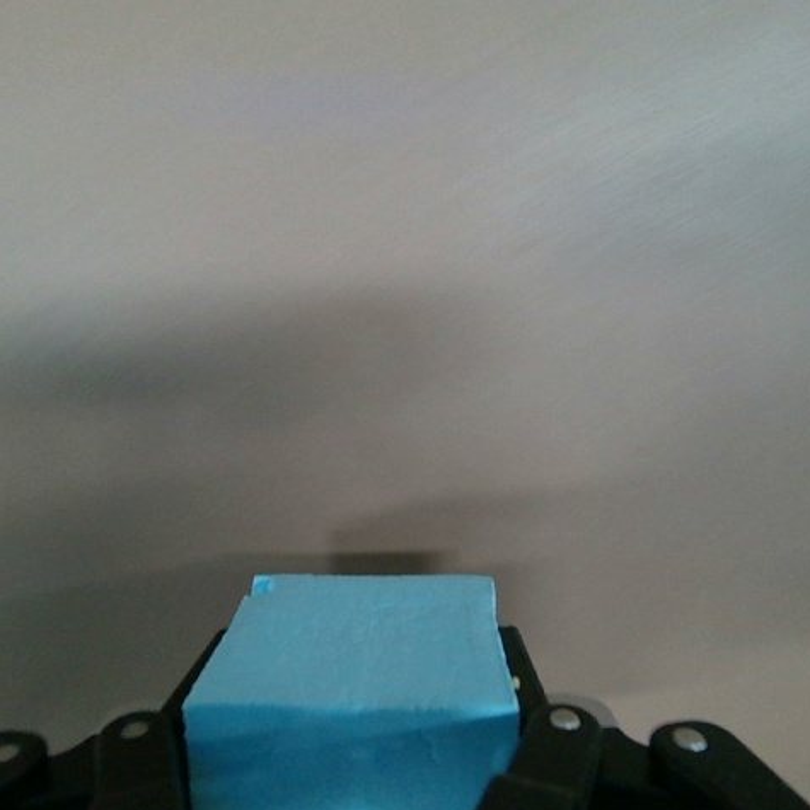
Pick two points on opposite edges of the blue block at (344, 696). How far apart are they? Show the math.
Real span ≈ 6.0 cm
Edges: (188, 696), (515, 696)
Span in the image = 515 − 188 = 327 px
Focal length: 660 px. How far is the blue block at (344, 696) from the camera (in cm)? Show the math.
Depth = focal length × real span ÷ span in the image = 660 × 6.0 ÷ 327 = 12.1 cm
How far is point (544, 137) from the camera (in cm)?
17.0
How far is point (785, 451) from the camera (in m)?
0.187
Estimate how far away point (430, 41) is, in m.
0.165
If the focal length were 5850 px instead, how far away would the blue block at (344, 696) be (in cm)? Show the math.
Depth = focal length × real span ÷ span in the image = 5850 × 6.0 ÷ 327 = 107.3 cm
